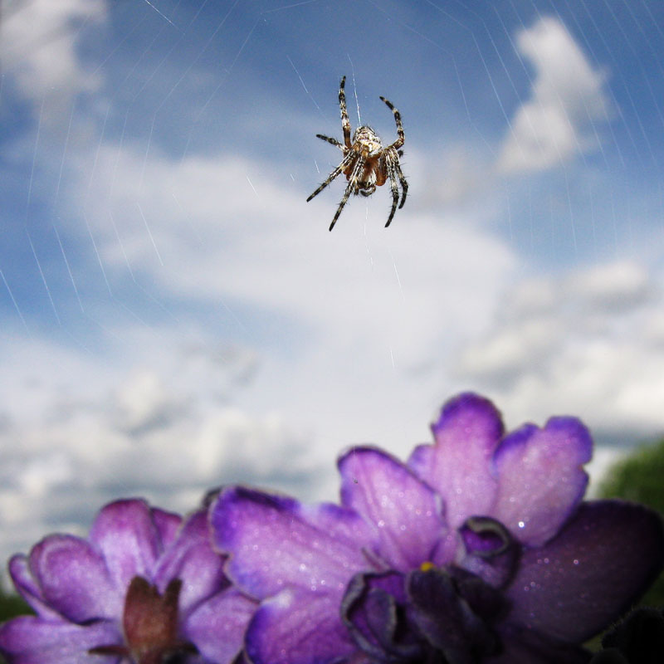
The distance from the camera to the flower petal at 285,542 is 0.13m.
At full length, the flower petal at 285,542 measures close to 0.02m.
